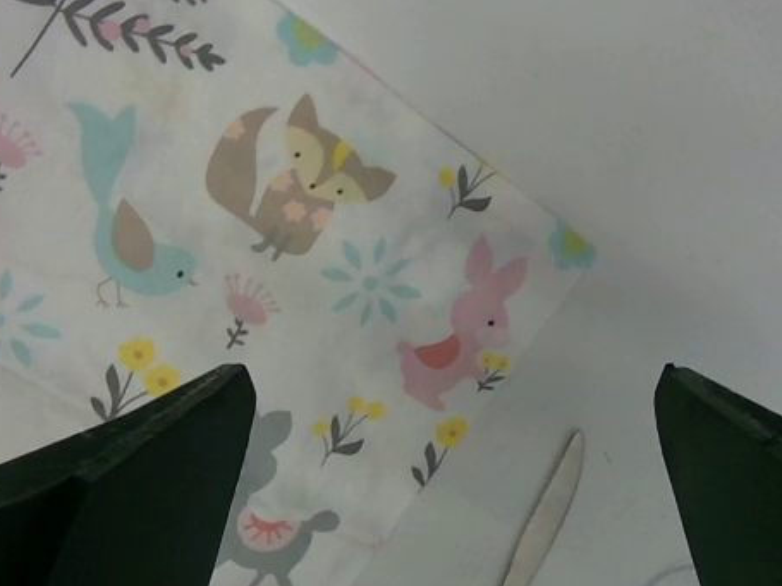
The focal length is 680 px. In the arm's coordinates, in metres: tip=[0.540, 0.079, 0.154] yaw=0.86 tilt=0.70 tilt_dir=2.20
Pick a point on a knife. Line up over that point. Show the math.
Knife: at (533, 535)
Where the gripper would land: (389, 272)
Offset right in the picture ≈ 0.067 m
Offset up in the picture ≈ -0.132 m
Picture right, in the arm's axes = (cos(yaw), sin(yaw)) = (cos(0.86), sin(0.86)) = (0.652, 0.758)
Picture up, in the arm's axes = (-sin(yaw), cos(yaw)) = (-0.758, 0.652)
Move = offset right × picture right + offset up × picture up = 0.067 × (0.652, 0.758) + (-0.132) × (-0.758, 0.652) = (0.144, -0.035) m
New position = tip + move = (0.540, 0.079) + (0.144, -0.035) = (0.684, 0.044) m
Distance to move = √(0.144² + (-0.035)²) = 0.148 m
Lined up already (within 0.02 m)? 0.148 ≥ 0.02, so no
